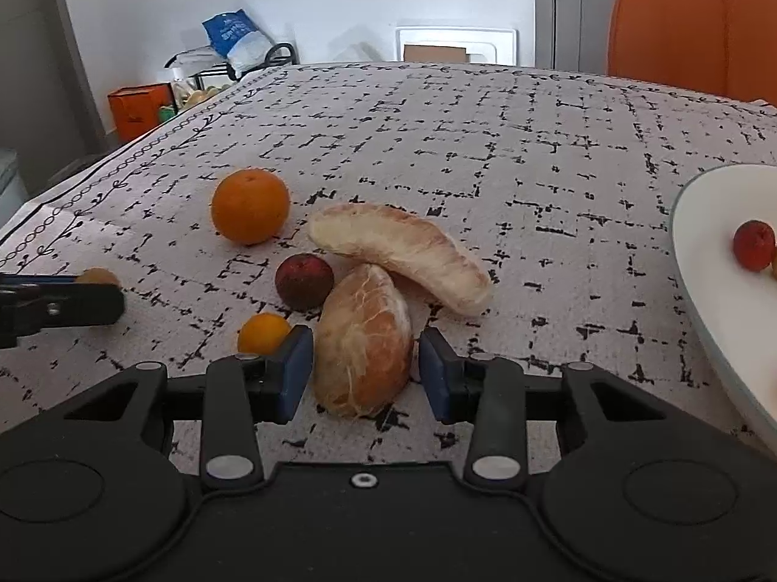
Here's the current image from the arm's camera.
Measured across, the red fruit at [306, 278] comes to 1.0 inches.
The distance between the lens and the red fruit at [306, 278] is 7.5 inches.
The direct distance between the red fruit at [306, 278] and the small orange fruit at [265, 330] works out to 1.5 inches.
